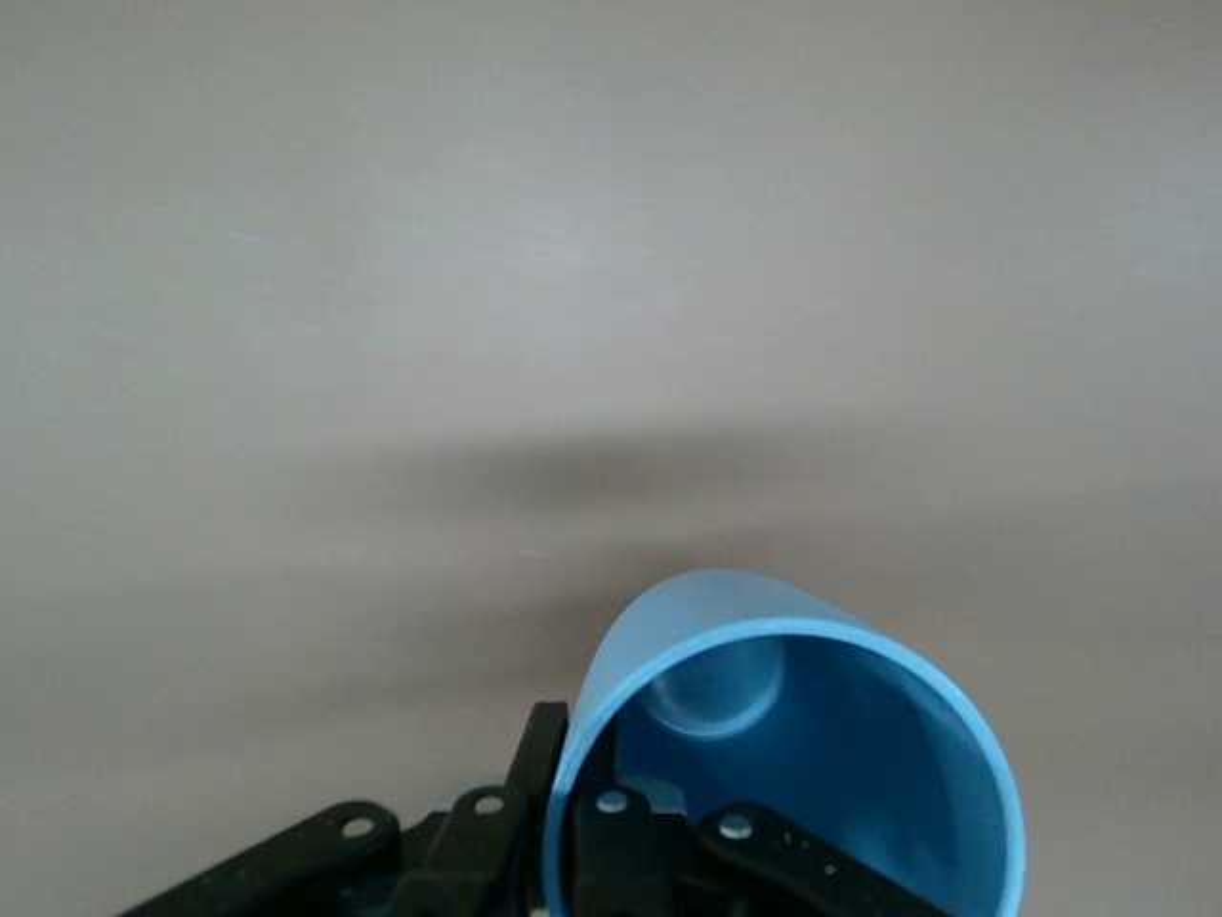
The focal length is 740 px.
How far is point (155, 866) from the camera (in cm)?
28.9
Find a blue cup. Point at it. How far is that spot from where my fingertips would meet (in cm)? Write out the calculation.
Where the fingertips would meet: at (570, 746), depth ~ 16.4 cm
Blue cup: at (745, 692), depth ~ 22.6 cm
Ahead = object depth - fingertip depth = 22.6 - 16.4 = 6.2 cm
Right of the fingertips ~ 5.0 cm
Down from the fingertips ~ 0.7 cm
Distance = sqrt(ahead**2 + right**2 + down**2) = sqrt(6.2**2 + 5.0**2 + 0.7**2) = 8.0 cm
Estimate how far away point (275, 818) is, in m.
0.289
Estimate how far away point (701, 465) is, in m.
0.271
